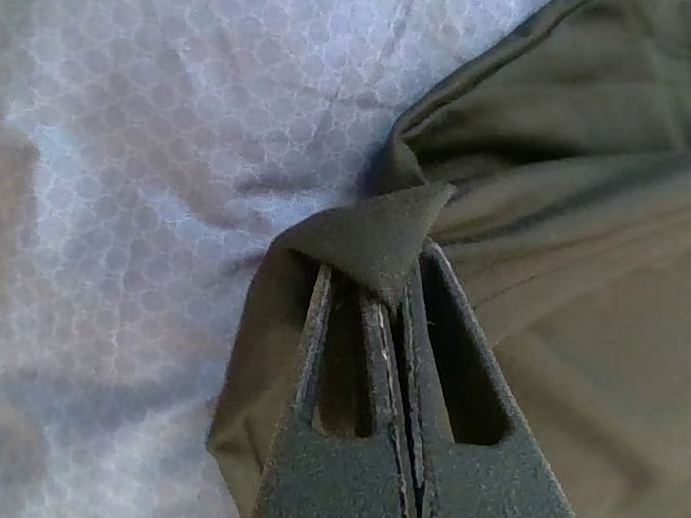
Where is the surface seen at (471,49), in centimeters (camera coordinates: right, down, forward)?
(3.7, -6.2, 19.3)

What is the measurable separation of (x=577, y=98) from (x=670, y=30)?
0.145 ft

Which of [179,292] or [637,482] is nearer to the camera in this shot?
[179,292]

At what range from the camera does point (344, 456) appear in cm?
8.1

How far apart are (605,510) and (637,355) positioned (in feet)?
0.21

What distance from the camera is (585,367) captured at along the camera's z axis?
0.22 meters

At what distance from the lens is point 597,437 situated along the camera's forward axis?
0.23m

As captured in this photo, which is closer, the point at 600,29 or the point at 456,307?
the point at 456,307

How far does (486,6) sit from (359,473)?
0.16 meters

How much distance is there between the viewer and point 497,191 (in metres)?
0.18

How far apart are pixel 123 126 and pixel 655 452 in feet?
0.73

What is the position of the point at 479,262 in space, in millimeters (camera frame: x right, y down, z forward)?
(38, 1, 184)

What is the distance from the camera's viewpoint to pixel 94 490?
17.7cm

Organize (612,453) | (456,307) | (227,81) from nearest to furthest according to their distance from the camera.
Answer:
(456,307) < (227,81) < (612,453)

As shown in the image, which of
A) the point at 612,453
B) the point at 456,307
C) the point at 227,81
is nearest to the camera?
the point at 456,307

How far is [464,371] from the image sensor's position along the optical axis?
10.3cm

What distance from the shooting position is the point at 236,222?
0.17m

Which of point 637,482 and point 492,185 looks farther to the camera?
point 637,482

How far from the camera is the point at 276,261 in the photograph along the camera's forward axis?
0.15m

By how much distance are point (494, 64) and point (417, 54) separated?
0.082 ft

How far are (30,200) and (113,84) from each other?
0.04 metres

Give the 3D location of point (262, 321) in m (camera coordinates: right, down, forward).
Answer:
(-0.021, 0.015, 0.159)

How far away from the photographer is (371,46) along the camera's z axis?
177mm
